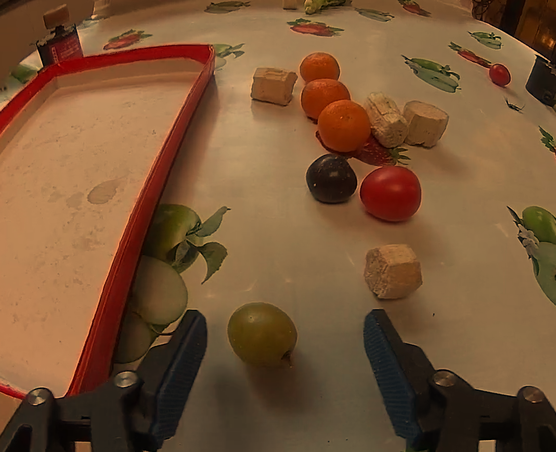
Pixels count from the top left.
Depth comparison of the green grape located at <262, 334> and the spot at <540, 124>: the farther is the spot at <540, 124>.
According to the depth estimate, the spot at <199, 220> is 172 millimetres from the camera.
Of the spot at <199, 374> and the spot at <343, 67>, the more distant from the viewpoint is the spot at <343, 67>.
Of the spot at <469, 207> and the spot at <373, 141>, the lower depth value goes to the spot at <469, 207>.
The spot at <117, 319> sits 120 millimetres from the camera.
